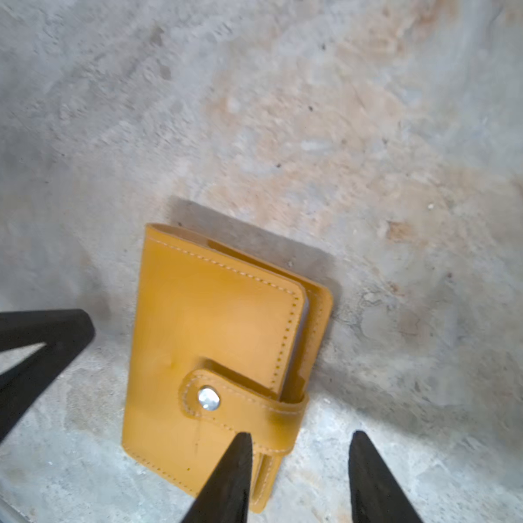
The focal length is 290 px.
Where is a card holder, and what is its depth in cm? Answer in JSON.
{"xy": [230, 317], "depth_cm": 11.1}
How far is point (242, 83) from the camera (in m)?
0.117
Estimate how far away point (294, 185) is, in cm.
11.6
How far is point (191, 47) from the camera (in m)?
0.122
